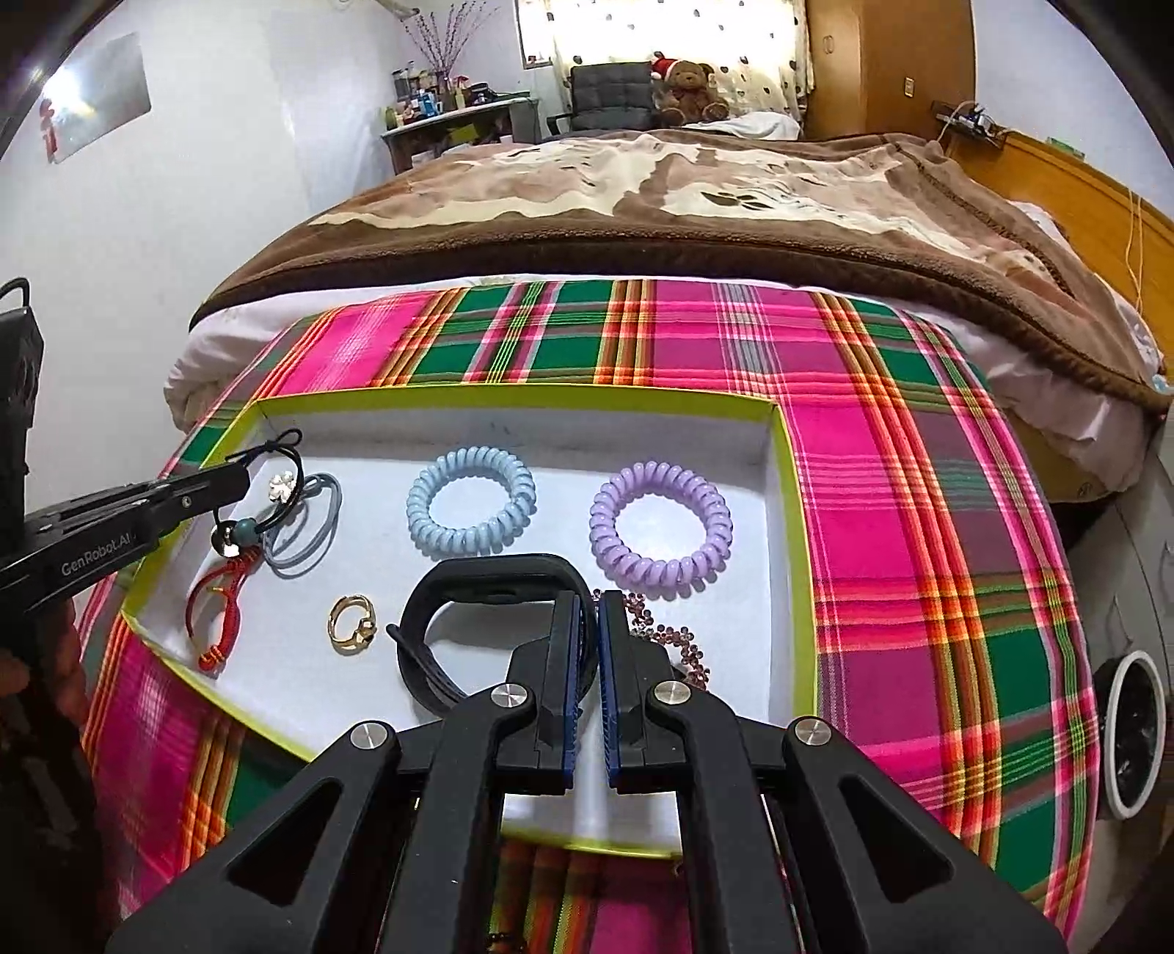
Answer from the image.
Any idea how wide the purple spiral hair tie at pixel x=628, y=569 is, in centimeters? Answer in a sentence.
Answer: The purple spiral hair tie at pixel x=628, y=569 is roughly 5.2 cm across.
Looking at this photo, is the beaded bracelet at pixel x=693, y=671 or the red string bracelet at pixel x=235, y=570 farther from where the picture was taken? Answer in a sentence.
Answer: Comparing the red string bracelet at pixel x=235, y=570 and the beaded bracelet at pixel x=693, y=671, the more distant object is the red string bracelet.
